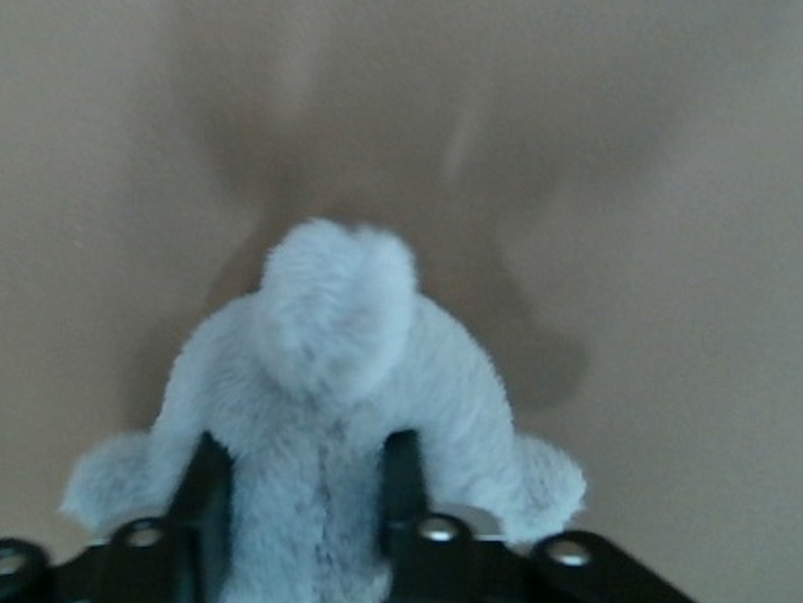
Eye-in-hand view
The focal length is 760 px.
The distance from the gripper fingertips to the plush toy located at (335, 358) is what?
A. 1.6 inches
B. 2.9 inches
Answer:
A.
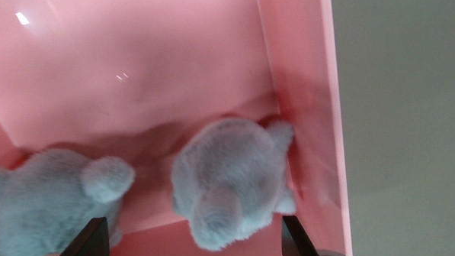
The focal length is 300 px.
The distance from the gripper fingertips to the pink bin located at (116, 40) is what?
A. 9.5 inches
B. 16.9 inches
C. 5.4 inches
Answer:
C.
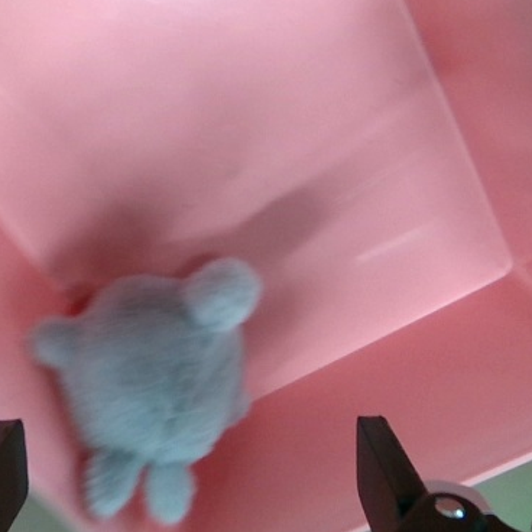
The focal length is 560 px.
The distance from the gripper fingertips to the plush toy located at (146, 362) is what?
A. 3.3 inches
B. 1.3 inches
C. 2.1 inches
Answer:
A.
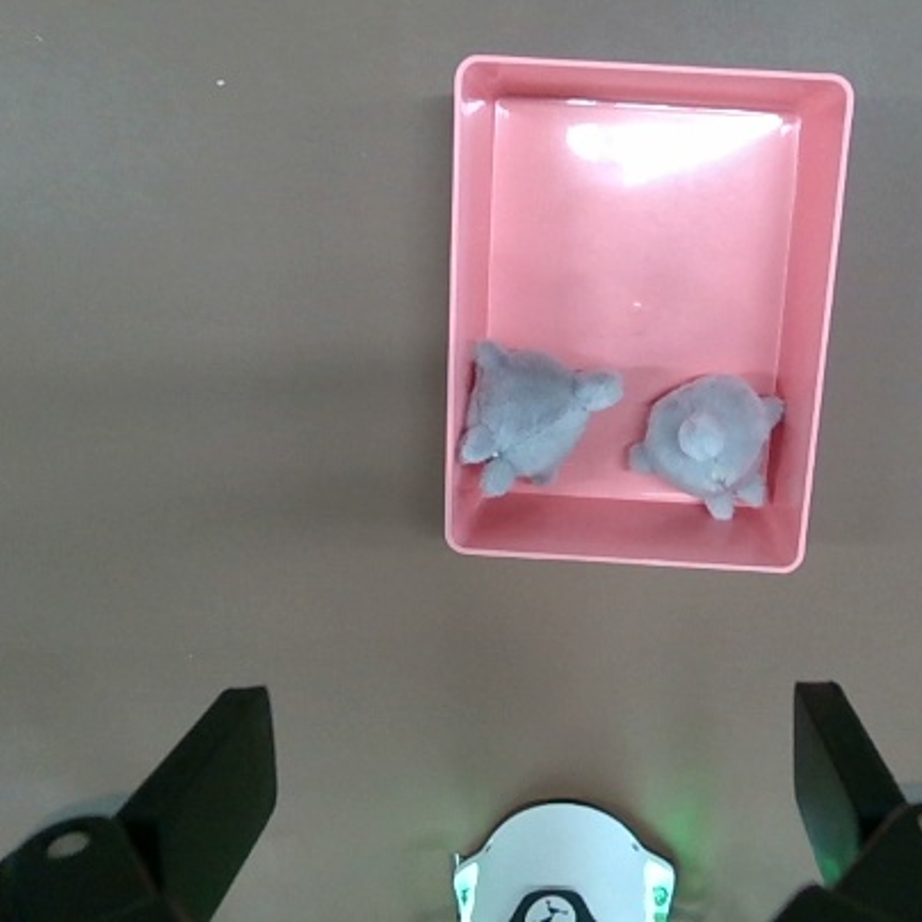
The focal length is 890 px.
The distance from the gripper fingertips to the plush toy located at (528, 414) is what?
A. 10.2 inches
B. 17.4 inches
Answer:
B.
